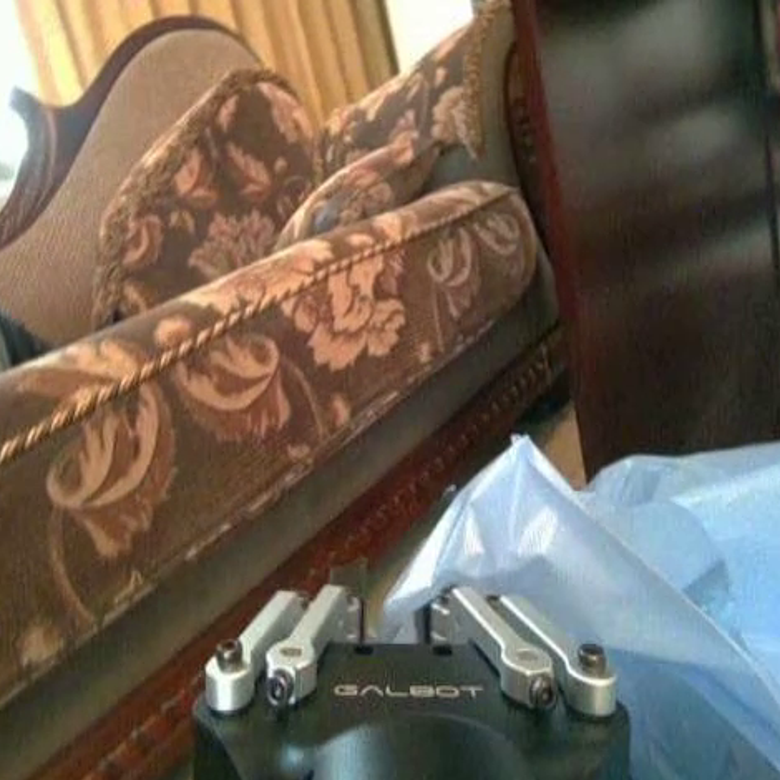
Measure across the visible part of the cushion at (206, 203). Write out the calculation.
Physical size ≈ 76.3 cm
Edges: (94, 316), (302, 108)
Apparent size = √((302 - 94)² + (316 - 108)²) = 294 px
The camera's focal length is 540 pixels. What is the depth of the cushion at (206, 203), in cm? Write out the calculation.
Depth = focal length × physical size / apparent size = 540 × 76.3 / 294 = 140.1 cm
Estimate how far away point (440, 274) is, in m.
0.92
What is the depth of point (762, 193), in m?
1.15
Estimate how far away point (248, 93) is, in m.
1.50
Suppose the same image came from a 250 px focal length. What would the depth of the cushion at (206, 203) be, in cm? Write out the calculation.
Depth = focal length × physical size / apparent size = 250 × 76.3 / 294 = 64.9 cm
